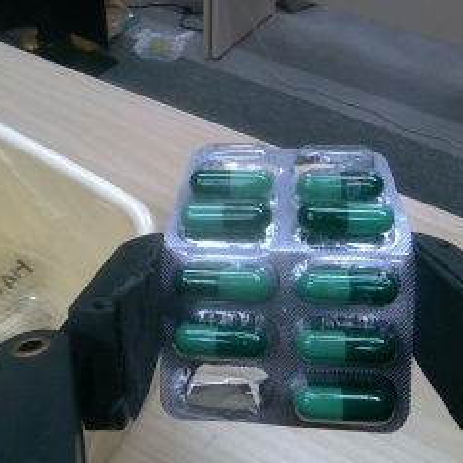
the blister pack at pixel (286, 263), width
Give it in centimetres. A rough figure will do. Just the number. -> 5
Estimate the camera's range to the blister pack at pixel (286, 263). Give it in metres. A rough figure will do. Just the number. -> 0.09
